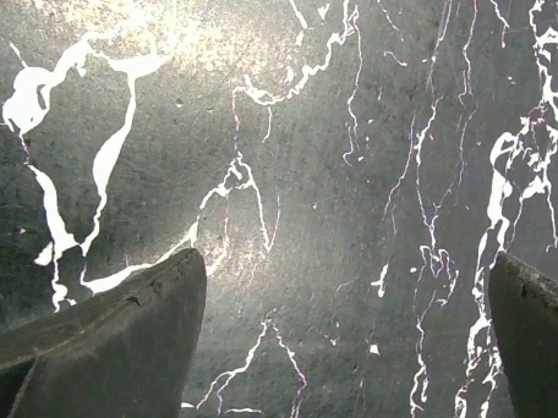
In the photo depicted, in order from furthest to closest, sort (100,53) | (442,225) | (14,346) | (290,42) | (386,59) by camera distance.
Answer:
(442,225) → (386,59) → (290,42) → (100,53) → (14,346)

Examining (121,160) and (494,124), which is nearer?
(121,160)

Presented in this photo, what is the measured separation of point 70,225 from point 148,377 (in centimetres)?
8.6

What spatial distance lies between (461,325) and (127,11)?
22.1 cm

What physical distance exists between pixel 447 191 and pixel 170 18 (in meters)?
0.150

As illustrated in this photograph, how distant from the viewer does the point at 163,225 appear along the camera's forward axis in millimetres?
197

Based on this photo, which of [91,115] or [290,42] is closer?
[91,115]

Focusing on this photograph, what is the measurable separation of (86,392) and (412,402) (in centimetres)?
22.5

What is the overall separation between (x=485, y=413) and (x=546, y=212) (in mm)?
127

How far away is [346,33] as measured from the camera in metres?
0.213

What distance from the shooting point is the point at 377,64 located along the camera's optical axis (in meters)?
0.223

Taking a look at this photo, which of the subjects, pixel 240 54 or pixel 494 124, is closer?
pixel 240 54

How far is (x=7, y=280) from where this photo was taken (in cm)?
17.9

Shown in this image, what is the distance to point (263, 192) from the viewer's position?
0.212 meters

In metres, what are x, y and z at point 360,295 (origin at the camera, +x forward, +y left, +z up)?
(0.244, -0.038, -0.040)

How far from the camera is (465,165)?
25.8cm

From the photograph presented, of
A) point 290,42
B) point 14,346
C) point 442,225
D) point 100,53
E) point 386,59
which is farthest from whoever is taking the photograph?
point 442,225

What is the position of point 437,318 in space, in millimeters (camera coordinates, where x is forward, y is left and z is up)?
(270, -83, -57)

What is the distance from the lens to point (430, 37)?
0.232 meters

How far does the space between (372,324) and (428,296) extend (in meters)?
0.036

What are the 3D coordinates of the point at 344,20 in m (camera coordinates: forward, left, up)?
(0.212, -0.027, 0.077)

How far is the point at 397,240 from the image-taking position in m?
0.247

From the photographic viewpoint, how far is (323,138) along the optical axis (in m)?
0.219
